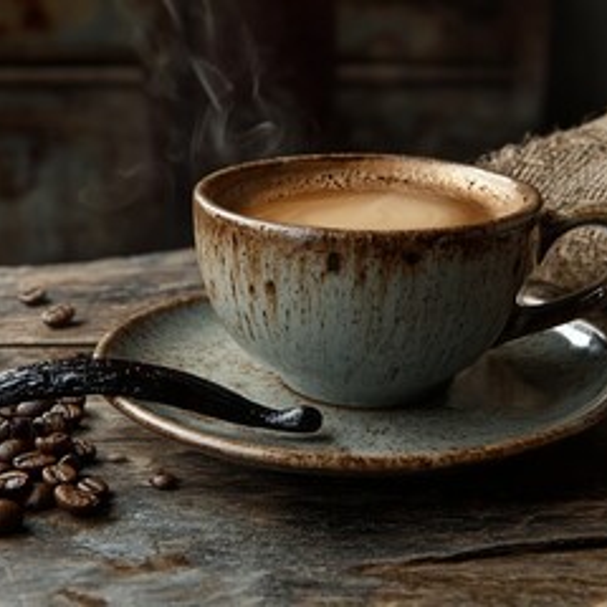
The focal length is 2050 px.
Input: I'd like the real length of the brown liquid coffee at (370, 211), please. Measure in m.
Output: 0.078 meters.
Input: i need the depth for the brown liquid coffee at (370, 211)
Measure in m.
Output: 0.619 meters.
